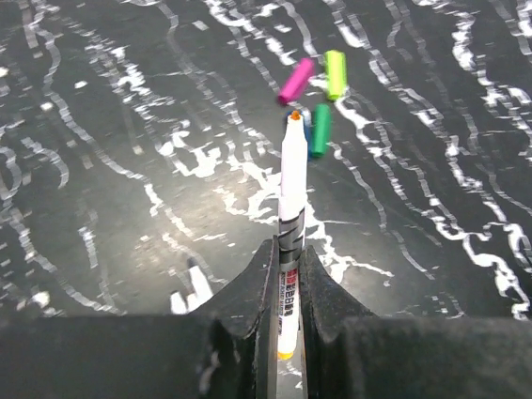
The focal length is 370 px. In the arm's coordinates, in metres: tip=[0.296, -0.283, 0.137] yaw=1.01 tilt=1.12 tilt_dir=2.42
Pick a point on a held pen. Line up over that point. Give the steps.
Held pen: at (292, 191)
Where the gripper would land: (289, 253)
Error right in the image ~ -0.007 m
Error up in the image ~ 0.018 m
Image right, in the arm's axes = (cos(yaw), sin(yaw)) = (cos(1.01), sin(1.01)) = (0.532, 0.847)
Image up, in the arm's axes = (-sin(yaw), cos(yaw)) = (-0.847, 0.532)
Move = error right * image right + error up * image up = -0.007 * (0.532, 0.847) + 0.018 * (-0.847, 0.532) = (-0.019, 0.004) m
Target = tip + move = (0.296, -0.283) + (-0.019, 0.004) = (0.277, -0.279) m
Distance to move = sqrt((-0.019)**2 + 0.004**2) = 0.019 m
Lined up already (within 0.02 m)? 0.019 < 0.02, so yes
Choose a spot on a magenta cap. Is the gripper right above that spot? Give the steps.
Magenta cap: at (298, 82)
Where the gripper would land: (289, 253)
Error right in the image ~ 0.040 m
Error up in the image ~ 0.149 m
Image right, in the arm's axes = (cos(yaw), sin(yaw)) = (cos(1.01), sin(1.01)) = (0.532, 0.847)
Image up, in the arm's axes = (-sin(yaw), cos(yaw)) = (-0.847, 0.532)
Move = error right * image right + error up * image up = 0.040 * (0.532, 0.847) + 0.149 * (-0.847, 0.532) = (-0.105, 0.113) m
Target = tip + move = (0.296, -0.283) + (-0.105, 0.113) = (0.191, -0.170) m
Distance to move = sqrt((-0.105)**2 + 0.113**2) = 0.154 m
Lined up (within 0.02 m)? 0.154 >= 0.02, so no
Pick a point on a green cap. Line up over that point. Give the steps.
Green cap: at (321, 130)
Where the gripper would land: (289, 253)
Error right in the image ~ 0.060 m
Error up in the image ~ 0.110 m
Image right, in the arm's axes = (cos(yaw), sin(yaw)) = (cos(1.01), sin(1.01)) = (0.532, 0.847)
Image up, in the arm's axes = (-sin(yaw), cos(yaw)) = (-0.847, 0.532)
Move = error right * image right + error up * image up = 0.060 * (0.532, 0.847) + 0.110 * (-0.847, 0.532) = (-0.061, 0.109) m
Target = tip + move = (0.296, -0.283) + (-0.061, 0.109) = (0.235, -0.174) m
Distance to move = sqrt((-0.061)**2 + 0.109**2) = 0.125 m
Lined up already (within 0.02 m)? 0.125 >= 0.02, so no
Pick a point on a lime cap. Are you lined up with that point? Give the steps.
Lime cap: at (336, 73)
Where the gripper would land: (289, 253)
Error right in the image ~ 0.073 m
Error up in the image ~ 0.163 m
Image right, in the arm's axes = (cos(yaw), sin(yaw)) = (cos(1.01), sin(1.01)) = (0.532, 0.847)
Image up, in the arm's axes = (-sin(yaw), cos(yaw)) = (-0.847, 0.532)
Move = error right * image right + error up * image up = 0.073 * (0.532, 0.847) + 0.163 * (-0.847, 0.532) = (-0.099, 0.149) m
Target = tip + move = (0.296, -0.283) + (-0.099, 0.149) = (0.197, -0.134) m
Distance to move = sqrt((-0.099)**2 + 0.149**2) = 0.179 m
Lined up (within 0.02 m)? 0.179 >= 0.02, so no
